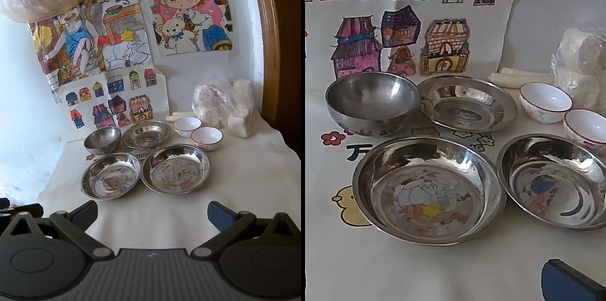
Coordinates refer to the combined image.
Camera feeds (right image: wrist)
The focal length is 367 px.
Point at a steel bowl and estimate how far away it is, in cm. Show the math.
Pixel: (372, 101)
Edges: (326, 102), (419, 106)
Apparent size = √((419 - 326)² + (106 - 102)²) = 93 px
Real size ≈ 12.8 cm
Distance from the camera = focal length · real size / apparent size = 367 · 12.8 / 93 = 50.5 cm
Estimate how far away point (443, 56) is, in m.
0.604
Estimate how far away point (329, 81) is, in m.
0.589
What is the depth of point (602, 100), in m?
0.579
